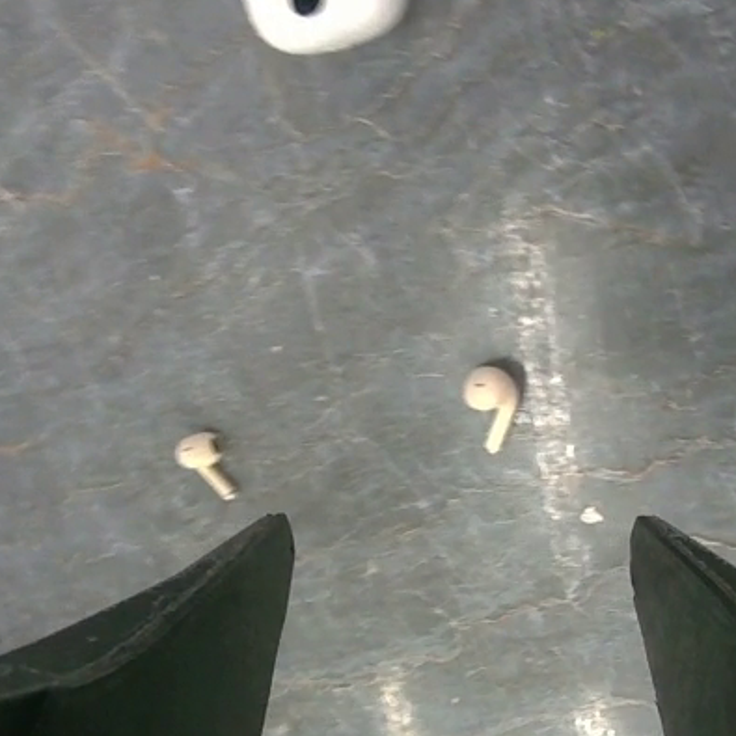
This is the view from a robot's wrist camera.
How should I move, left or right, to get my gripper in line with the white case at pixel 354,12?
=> Horizontally, the white case is offset from the gripper to the left.
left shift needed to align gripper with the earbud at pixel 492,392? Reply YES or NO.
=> NO
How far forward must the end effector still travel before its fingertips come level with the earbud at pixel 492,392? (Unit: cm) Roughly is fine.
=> The earbud at pixel 492,392 lies ahead of the gripper tips, along the gripper axis, by 9 cm.
